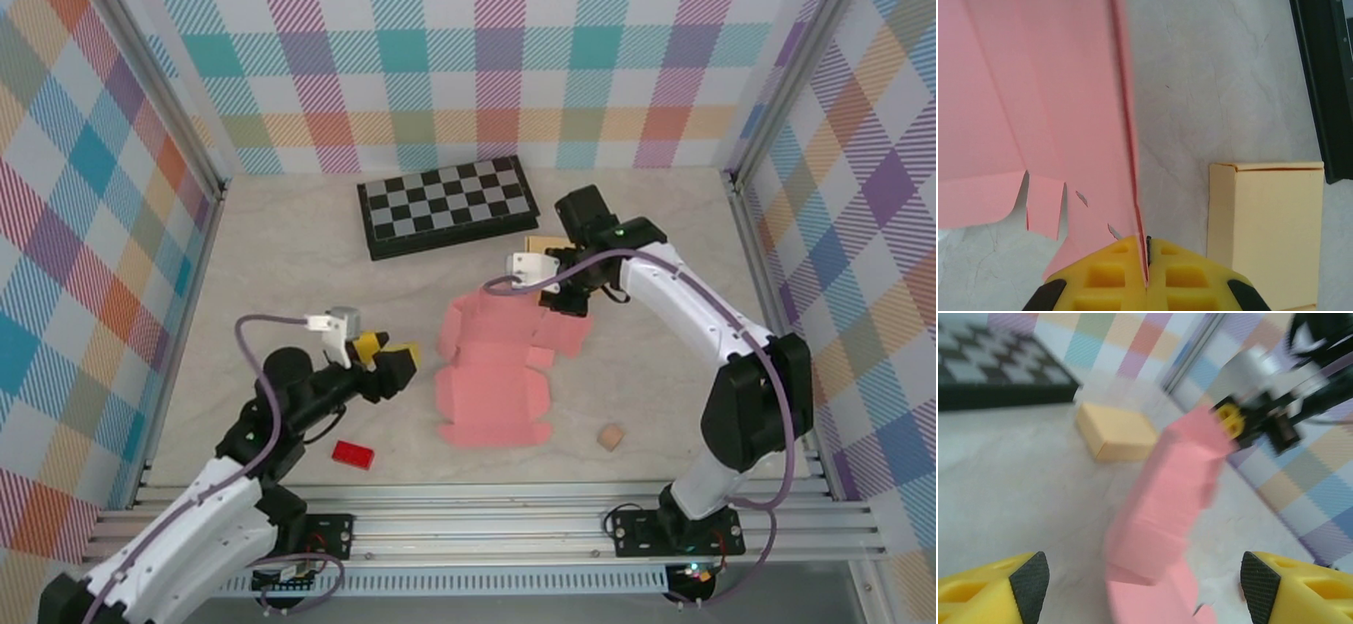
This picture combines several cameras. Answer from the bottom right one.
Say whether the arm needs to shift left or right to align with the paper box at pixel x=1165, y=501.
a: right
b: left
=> a: right
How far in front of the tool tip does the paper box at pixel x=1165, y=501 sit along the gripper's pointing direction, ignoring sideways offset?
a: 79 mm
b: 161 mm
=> a: 79 mm
